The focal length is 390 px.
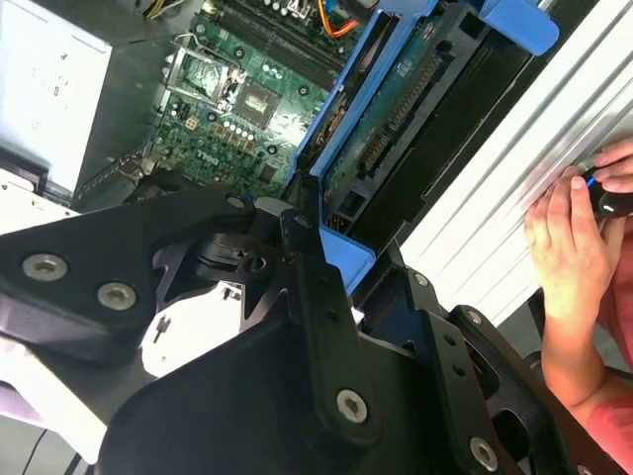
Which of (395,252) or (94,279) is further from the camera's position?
(395,252)

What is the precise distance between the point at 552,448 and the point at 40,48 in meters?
0.357

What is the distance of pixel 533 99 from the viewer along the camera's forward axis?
425 millimetres

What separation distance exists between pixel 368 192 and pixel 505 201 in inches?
16.86

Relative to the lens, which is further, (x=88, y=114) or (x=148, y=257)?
(x=88, y=114)

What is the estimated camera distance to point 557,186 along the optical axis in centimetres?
44.9

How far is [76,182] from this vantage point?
0.327 m

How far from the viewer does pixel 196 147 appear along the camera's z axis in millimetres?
451

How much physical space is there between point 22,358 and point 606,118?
0.542 metres

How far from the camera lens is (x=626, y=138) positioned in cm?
43.7

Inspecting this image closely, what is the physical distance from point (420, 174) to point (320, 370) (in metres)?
0.071

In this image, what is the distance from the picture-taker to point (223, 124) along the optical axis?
1.426ft

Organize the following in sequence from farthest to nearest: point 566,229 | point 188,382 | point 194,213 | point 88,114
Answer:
1. point 566,229
2. point 88,114
3. point 194,213
4. point 188,382

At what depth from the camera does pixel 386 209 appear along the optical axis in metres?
0.122

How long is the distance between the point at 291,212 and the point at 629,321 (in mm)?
686

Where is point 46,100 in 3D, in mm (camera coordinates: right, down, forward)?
(-201, -102, 292)

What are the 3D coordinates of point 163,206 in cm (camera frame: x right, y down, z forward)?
(-3.6, -0.7, 9.3)

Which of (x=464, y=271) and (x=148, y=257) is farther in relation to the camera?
(x=464, y=271)

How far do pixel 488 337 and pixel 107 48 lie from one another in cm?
29.9

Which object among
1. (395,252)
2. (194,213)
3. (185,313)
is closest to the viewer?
(194,213)

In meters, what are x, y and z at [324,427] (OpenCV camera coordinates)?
(0.002, 0.028, 0.057)

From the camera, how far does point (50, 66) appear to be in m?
0.280

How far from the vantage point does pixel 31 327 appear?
6.1 cm
